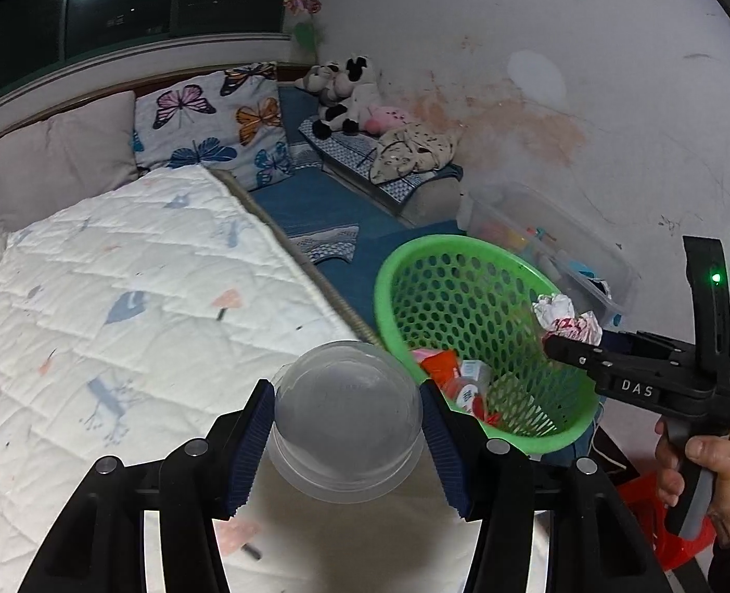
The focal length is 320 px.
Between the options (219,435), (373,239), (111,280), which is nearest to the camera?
(219,435)

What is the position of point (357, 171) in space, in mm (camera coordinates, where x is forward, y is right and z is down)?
(1065, -21, -436)

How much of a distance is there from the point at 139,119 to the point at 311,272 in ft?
3.142

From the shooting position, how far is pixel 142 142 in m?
0.763

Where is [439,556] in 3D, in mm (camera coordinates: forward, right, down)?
(139, 47, 151)

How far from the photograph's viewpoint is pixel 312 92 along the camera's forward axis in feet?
3.736

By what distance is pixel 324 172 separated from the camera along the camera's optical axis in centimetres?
124.9

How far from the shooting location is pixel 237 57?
137.2 centimetres

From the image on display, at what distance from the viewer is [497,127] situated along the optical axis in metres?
0.840

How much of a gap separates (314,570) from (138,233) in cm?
37.7

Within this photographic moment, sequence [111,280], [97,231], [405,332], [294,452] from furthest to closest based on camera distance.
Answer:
[405,332], [97,231], [111,280], [294,452]

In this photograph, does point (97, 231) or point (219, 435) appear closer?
point (219, 435)

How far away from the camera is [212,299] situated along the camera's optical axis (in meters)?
0.255

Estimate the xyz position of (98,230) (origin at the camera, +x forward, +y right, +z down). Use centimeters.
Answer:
(30.2, -34.2, -9.0)

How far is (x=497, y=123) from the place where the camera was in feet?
2.744

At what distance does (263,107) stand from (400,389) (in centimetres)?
117.9

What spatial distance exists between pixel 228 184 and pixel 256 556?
1.541 ft

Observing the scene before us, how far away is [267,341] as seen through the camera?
234mm

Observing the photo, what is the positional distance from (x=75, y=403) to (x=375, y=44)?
1.473 m

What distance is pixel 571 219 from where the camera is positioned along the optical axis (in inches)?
29.66

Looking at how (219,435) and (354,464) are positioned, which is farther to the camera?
(354,464)

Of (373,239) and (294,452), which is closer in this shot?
(294,452)

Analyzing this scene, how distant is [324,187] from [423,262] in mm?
893
